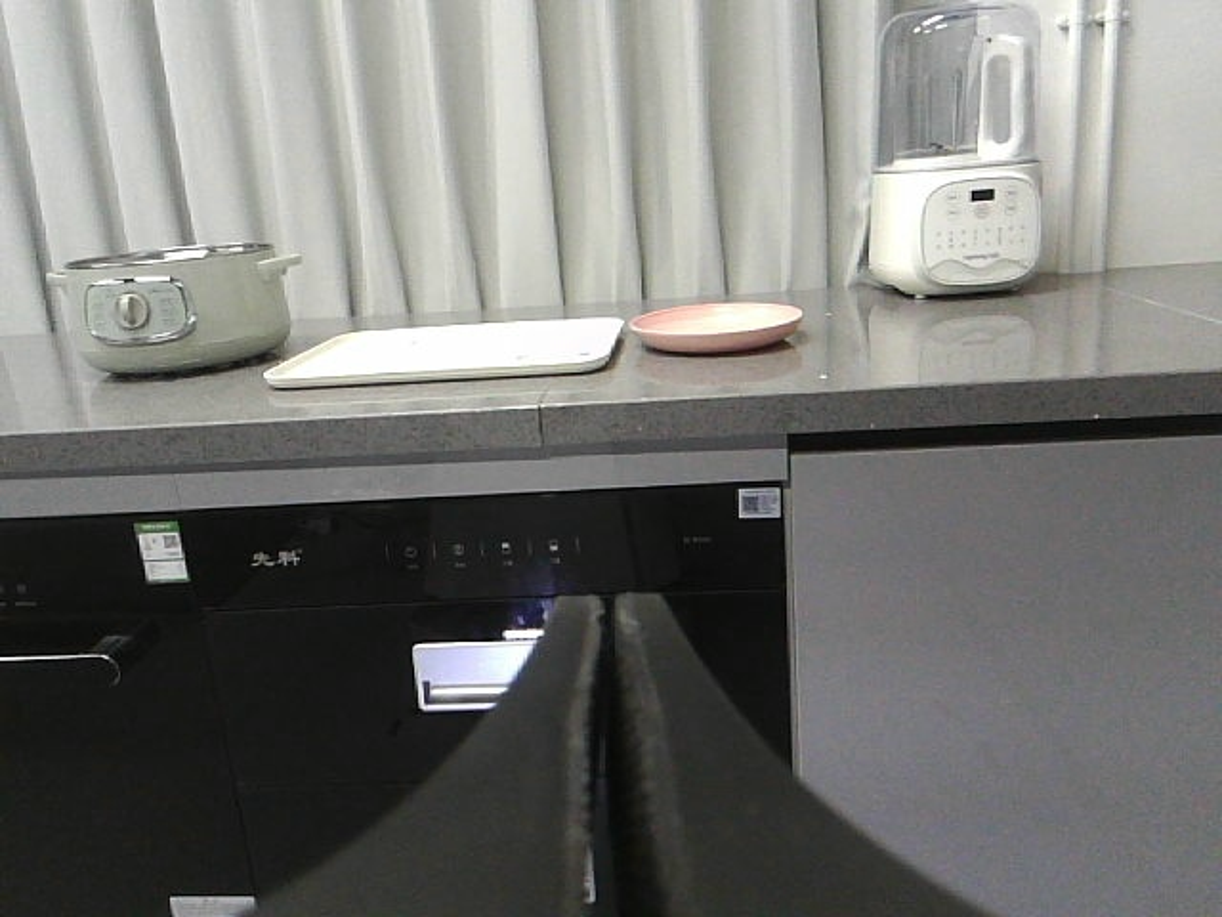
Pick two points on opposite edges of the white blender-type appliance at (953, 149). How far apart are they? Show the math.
Real span ≈ 21.2 cm
Edges: (877, 149), (1032, 149)
Span in the image = 1032 - 877 = 155 px
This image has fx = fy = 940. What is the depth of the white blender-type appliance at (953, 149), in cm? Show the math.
Distance = focal length × real span / span in the image = 940 × 21.2 / 155 = 128.6 cm
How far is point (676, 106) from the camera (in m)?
1.399
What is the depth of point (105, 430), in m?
0.910
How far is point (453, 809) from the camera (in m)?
0.071
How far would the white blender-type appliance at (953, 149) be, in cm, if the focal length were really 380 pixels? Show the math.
Distance = focal length × real span / span in the image = 380 × 21.2 / 155 = 52.0 cm
